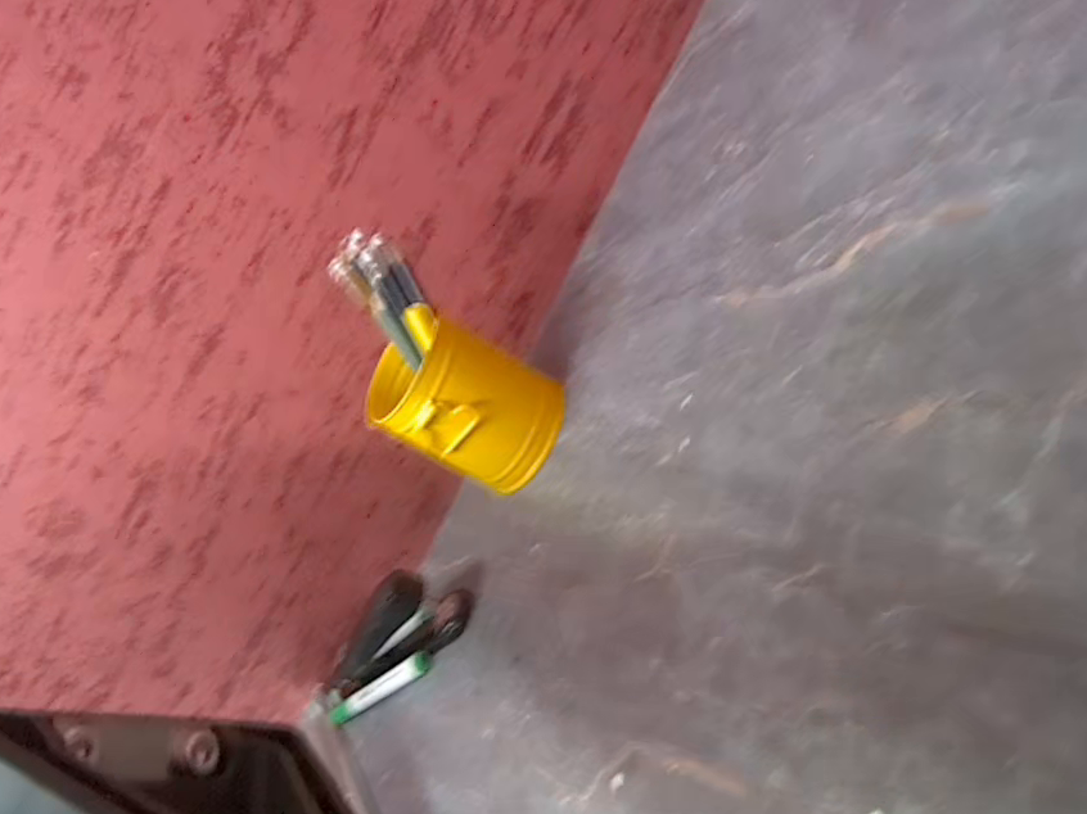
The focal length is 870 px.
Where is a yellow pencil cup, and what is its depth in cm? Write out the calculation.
Location: (473, 408)
Endpoints: (382, 356), (551, 449)
Size in the image = √((551 - 382)² + (449 - 356)²) = 193 px
Real size ≈ 14.1 cm
Distance = focal length · real size / size in the image = 870 · 14.1 / 193 = 63.6 cm
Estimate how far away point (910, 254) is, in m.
0.412
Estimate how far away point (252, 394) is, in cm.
72.7
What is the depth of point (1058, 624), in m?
0.292
